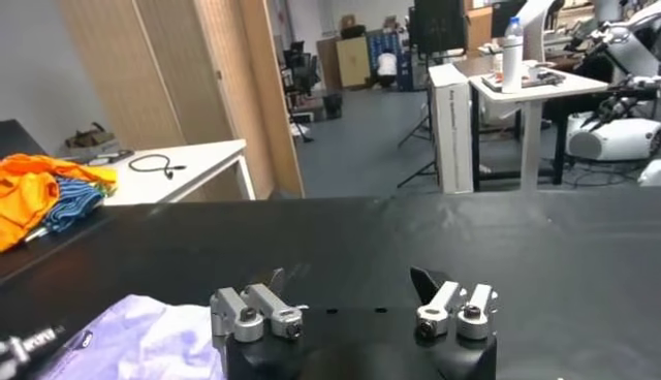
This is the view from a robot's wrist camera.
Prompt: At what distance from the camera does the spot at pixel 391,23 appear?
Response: Its depth is about 678 centimetres.

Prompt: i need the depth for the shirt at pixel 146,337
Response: Somewhere near 37 centimetres.

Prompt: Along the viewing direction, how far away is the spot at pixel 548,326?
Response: Somewhere near 34 centimetres.

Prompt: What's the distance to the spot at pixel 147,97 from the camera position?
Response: It's roughly 230 centimetres from the lens.

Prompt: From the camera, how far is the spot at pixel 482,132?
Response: Looks like 330 centimetres.

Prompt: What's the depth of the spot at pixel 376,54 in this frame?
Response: The spot at pixel 376,54 sits about 700 centimetres away.

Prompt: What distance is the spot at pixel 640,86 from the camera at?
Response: Around 124 centimetres.

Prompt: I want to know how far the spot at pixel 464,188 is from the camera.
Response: I'd estimate 132 centimetres.

